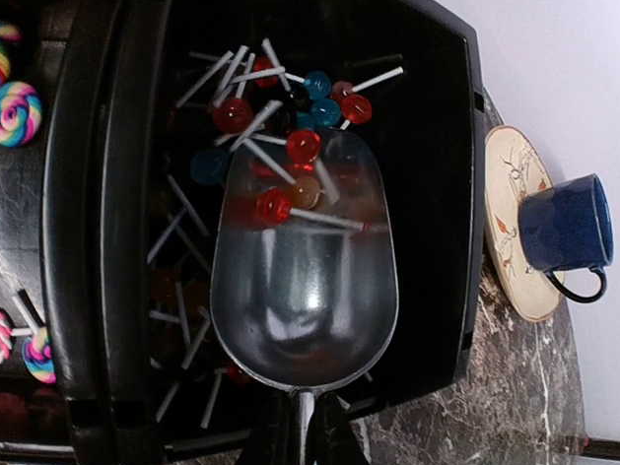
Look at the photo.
- What's the range from the camera to the surface at column 573, row 106? [m]
- 0.296 meters.
- Estimate depth: the metal scoop at pixel column 304, row 284. [m]
- 0.114 meters.
- For the log: distance between the surface at column 240, row 271 and the metal scoop at pixel column 304, row 284? [m]
- 0.022 meters.
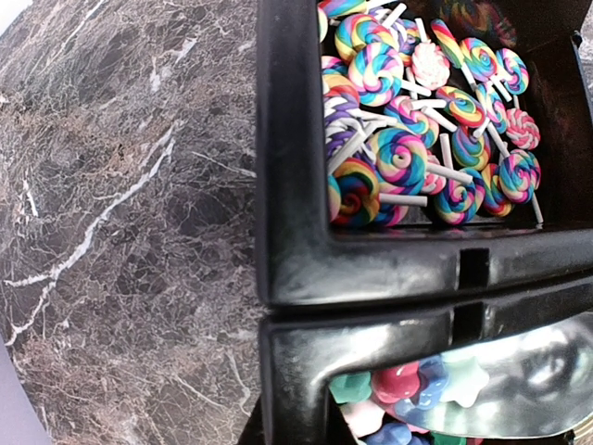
- What's the range from the camera to the swirled lollipops at pixel column 398, row 153? [m]
- 0.111 meters.
- Estimate depth: the surface at column 547, row 370. [m]
- 0.092 meters.
- For the log: distance between the surface at column 189, row 320 and the swirled lollipops at pixel column 398, row 153? [m]
- 0.146 meters.
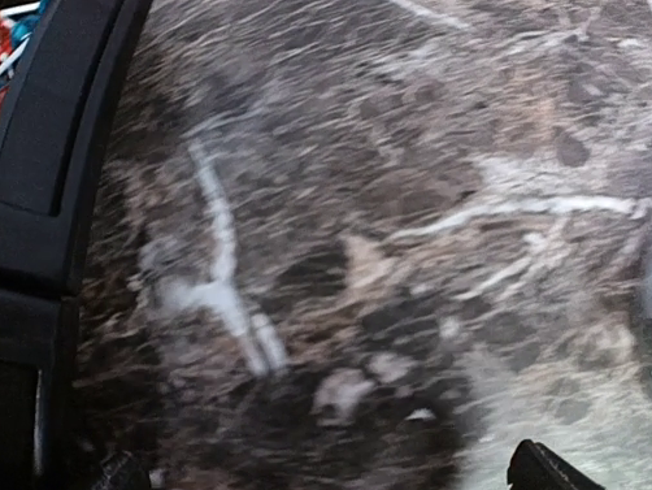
- What's the range from the camera to the surface at column 551, row 421? [m]
- 0.115 meters.
- Estimate depth: the surface at column 589, row 260. [m]
- 0.128 meters.
- For the log: distance between the surface at column 282, row 469 and the surface at column 465, row 183? [m]
- 0.097 meters.
